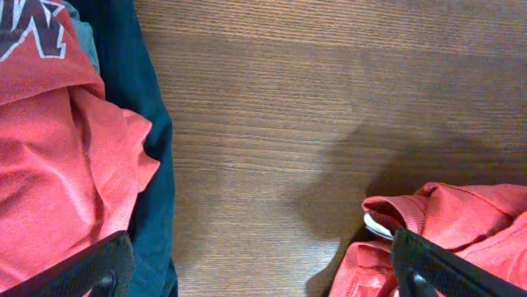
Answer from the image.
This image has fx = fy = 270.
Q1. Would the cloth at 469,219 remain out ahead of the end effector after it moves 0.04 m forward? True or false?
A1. true

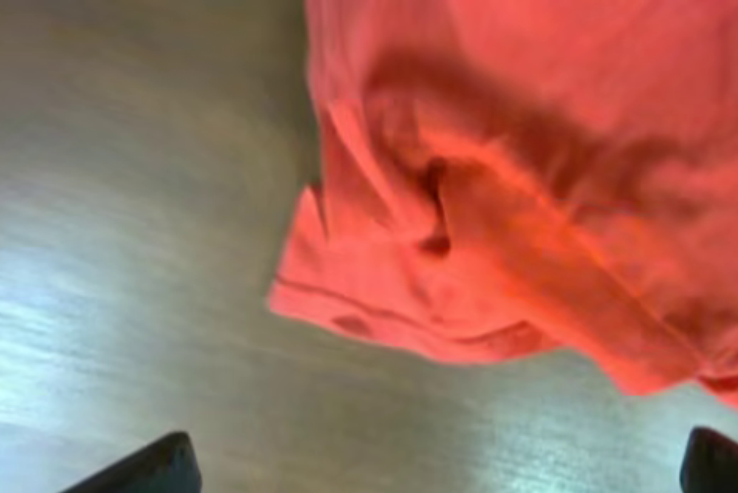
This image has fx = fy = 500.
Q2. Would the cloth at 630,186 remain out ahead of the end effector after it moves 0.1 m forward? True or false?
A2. true

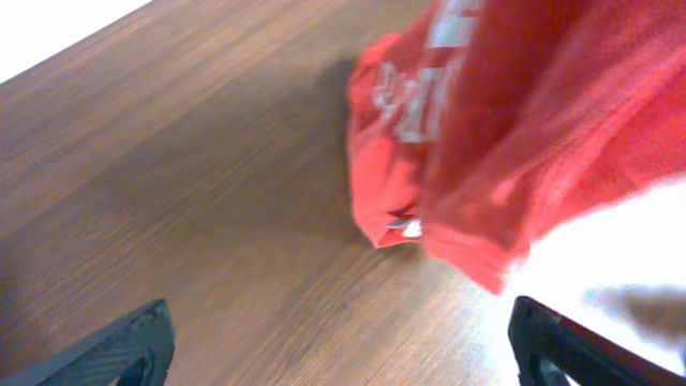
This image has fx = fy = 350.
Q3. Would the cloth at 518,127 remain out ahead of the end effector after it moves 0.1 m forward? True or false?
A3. false

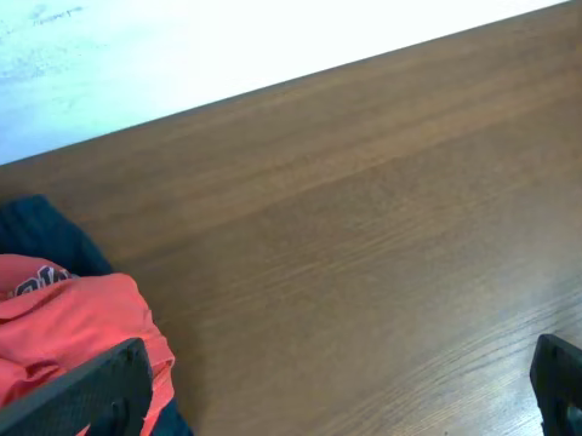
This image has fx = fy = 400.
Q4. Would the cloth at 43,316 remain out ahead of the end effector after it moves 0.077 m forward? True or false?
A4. true

